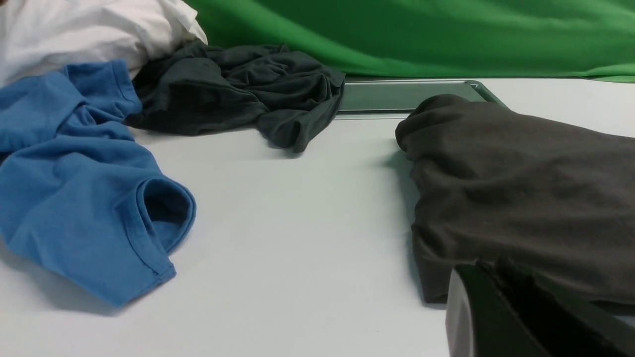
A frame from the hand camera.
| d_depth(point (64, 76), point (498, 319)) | 35 cm |
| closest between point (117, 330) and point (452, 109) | point (117, 330) |
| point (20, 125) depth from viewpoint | 39 cm |
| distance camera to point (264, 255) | 34 cm |
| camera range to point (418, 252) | 33 cm |
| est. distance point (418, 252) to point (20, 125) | 35 cm |
